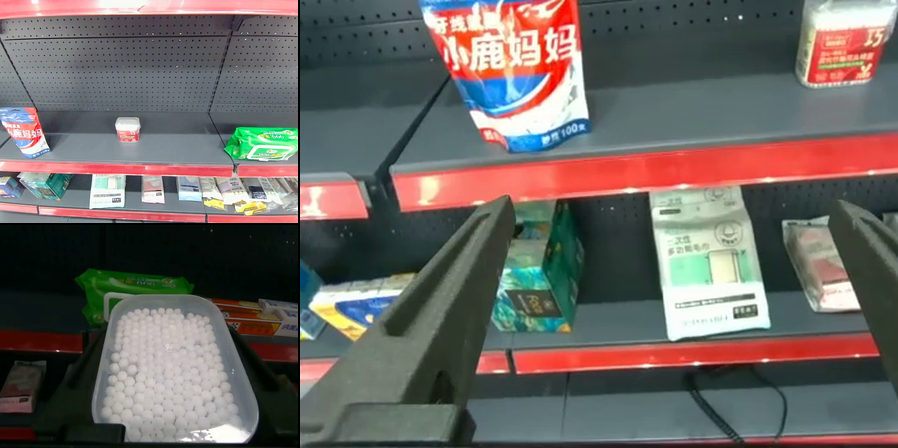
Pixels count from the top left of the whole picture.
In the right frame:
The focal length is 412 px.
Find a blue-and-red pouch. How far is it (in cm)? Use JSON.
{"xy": [511, 69], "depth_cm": 36.9}
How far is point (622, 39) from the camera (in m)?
0.61
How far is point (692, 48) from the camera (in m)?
0.56
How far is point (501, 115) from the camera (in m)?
0.39
